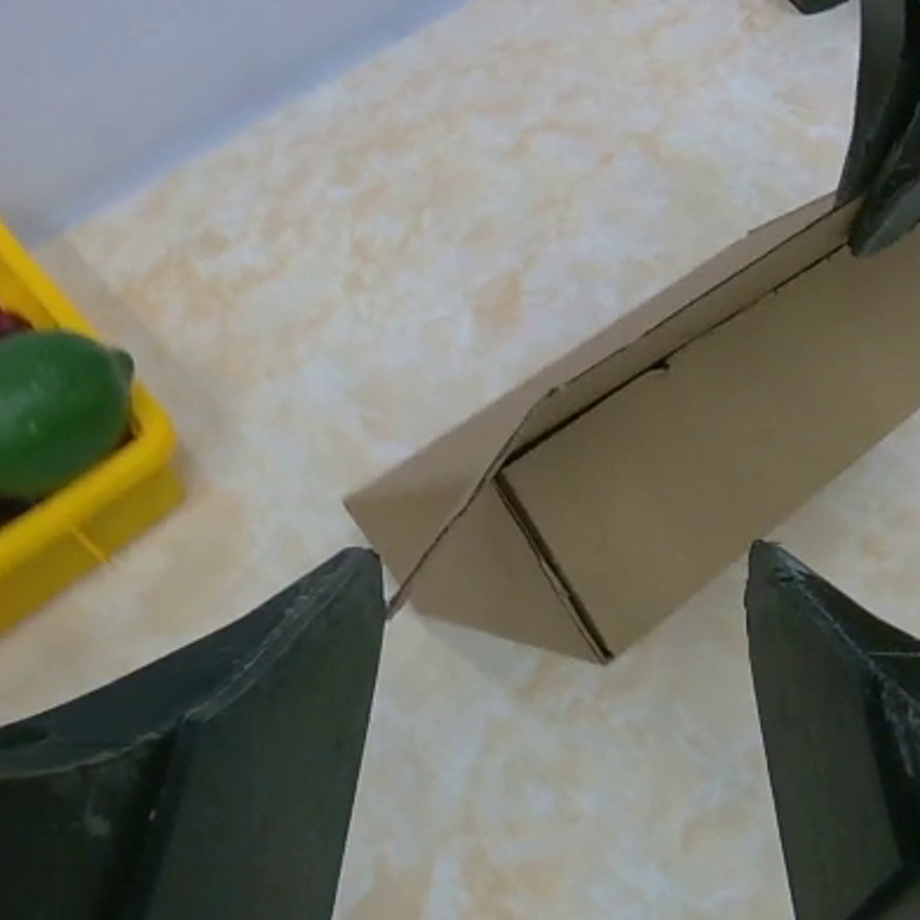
**Question:** Hey, is the hand aimed at the plain brown corrugated cardboard box at (566, 519) to within about 3 cm?
**Answer:** Nope.

**Question:** how much further forward from fingertips to the plain brown corrugated cardboard box at (566, 519)
Report lengths in centimeters. Leave out the unit.
**Answer:** 5.7

